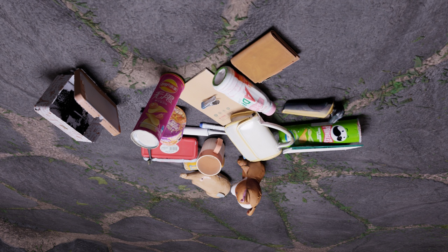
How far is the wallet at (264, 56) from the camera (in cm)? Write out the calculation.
Edge pixels: (242, 73), (286, 43)
Real size across the view ≈ 12.8 cm
Apparent size = √((286 - 242)² + (73 - 43)²) = 53 px
Focal length ≈ 320 px
Distance from the camera = focal length · real size / apparent size = 320 · 12.8 / 53 = 77.3 cm
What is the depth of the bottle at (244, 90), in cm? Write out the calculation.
Edge pixels: (215, 72), (273, 114)
Real size across the view ≈ 18.8 cm
Apparent size = √((273 - 215)² + (114 - 72)²) = 72 px
Distance from the camera = focal length · real size / apparent size = 320 · 18.8 / 72 = 83.6 cm
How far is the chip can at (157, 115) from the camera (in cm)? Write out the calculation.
Edge pixels: (177, 74), (140, 147)
Real size across the view ≈ 20.5 cm
Apparent size = √((177 - 140)² + (147 - 74)²) = 82 px
Distance from the camera = focal length · real size / apparent size = 320 · 20.5 / 82 = 80.0 cm
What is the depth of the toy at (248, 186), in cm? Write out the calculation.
Edge pixels: (260, 161), (248, 215)
Real size across the view ≈ 20.0 cm
Apparent size = √((260 - 248)² + (215 - 161)²) = 55 px
Distance from the camera = focal length · real size / apparent size = 320 · 20.0 / 55 = 116.4 cm
